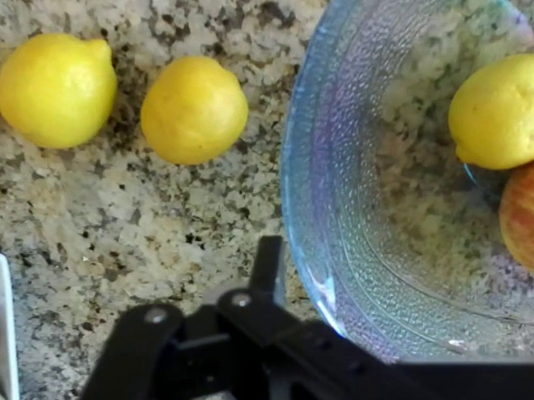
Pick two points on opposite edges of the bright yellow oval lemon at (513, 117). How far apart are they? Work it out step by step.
Physical size ≈ 5.6 cm
Endpoints: (494, 62), (529, 161)
Size in pixels = √((529 - 494)² + (161 - 62)²) = 105 px
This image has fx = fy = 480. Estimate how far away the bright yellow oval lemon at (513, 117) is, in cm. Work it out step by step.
Depth = focal length × physical size / size in pixels = 480 × 5.6 / 105 = 25.6 cm
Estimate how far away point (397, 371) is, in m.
0.084
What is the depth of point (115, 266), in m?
0.356
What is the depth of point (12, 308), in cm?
37.5
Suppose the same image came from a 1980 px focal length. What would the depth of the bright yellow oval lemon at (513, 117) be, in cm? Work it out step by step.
Depth = focal length × physical size / size in pixels = 1980 × 5.6 / 105 = 105.6 cm
